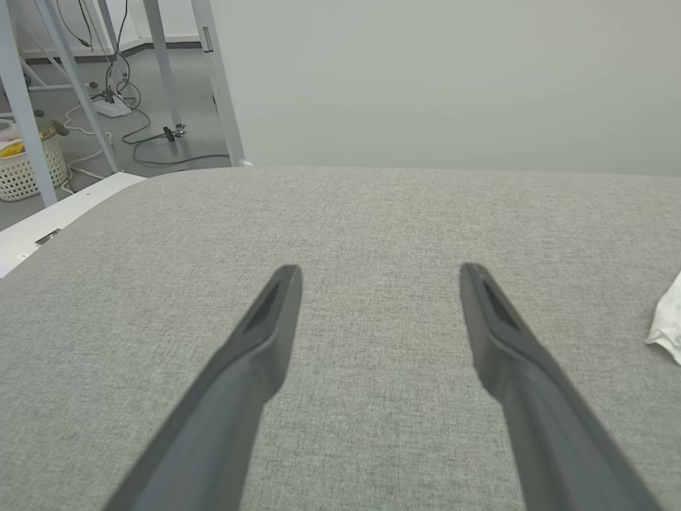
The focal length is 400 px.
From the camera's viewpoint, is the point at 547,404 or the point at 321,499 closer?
the point at 547,404

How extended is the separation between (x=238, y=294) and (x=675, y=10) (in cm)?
58.4

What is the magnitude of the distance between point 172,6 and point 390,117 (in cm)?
256.9

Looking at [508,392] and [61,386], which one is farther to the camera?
[61,386]

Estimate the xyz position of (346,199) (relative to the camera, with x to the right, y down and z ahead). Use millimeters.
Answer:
(5, -49, 343)

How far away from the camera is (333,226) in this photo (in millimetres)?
306

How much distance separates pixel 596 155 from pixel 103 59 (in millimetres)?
2813

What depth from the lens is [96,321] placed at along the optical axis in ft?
0.83

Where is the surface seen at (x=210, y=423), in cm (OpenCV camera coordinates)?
(-2.1, 2.7, 6.5)

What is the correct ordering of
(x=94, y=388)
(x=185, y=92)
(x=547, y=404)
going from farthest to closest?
(x=185, y=92)
(x=94, y=388)
(x=547, y=404)

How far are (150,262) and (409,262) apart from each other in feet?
0.61

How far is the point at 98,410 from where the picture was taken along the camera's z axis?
20.1 centimetres

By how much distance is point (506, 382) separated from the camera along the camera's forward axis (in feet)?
0.24

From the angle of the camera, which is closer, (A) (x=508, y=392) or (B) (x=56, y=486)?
(A) (x=508, y=392)

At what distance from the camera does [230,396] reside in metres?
0.07

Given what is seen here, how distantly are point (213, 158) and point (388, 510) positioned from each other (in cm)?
132.6

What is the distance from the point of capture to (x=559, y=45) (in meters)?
0.48

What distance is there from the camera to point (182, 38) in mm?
2615

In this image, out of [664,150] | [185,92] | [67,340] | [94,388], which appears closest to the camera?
[94,388]

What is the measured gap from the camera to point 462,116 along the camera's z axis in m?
0.57

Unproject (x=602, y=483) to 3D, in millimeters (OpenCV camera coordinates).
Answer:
(35, 31, 51)

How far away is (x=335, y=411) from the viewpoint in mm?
187

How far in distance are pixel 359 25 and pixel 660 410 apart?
53.3 cm
